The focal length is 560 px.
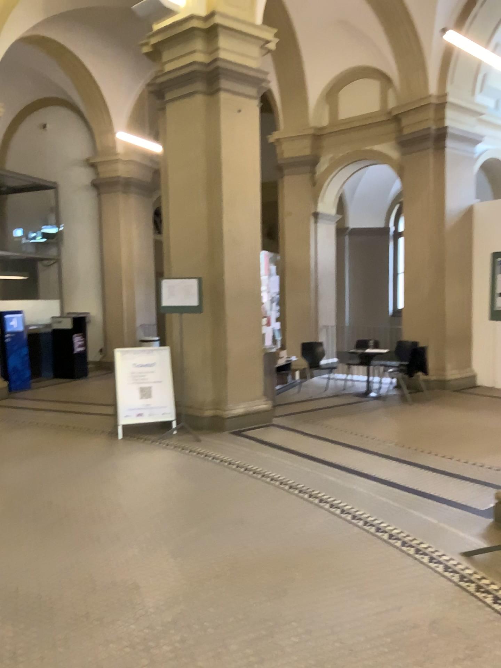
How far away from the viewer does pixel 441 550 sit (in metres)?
3.39

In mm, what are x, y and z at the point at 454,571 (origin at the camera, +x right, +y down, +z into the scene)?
(1138, 1345, 3141)

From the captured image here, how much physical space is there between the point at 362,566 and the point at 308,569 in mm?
318

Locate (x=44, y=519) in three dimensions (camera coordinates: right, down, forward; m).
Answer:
(-1.47, 1.33, 3.96)

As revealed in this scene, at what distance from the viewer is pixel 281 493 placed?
4.42 metres

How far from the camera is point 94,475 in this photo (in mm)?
4875

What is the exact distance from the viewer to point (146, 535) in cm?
367

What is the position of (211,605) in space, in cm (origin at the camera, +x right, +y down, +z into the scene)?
(-20, 139, 285)

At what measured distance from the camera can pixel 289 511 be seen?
405 cm

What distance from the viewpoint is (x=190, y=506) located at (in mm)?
4152

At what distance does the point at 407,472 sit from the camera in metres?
4.86

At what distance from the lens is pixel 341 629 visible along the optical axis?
8.65ft

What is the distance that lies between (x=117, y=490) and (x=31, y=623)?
1.78 meters

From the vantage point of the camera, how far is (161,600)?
114 inches
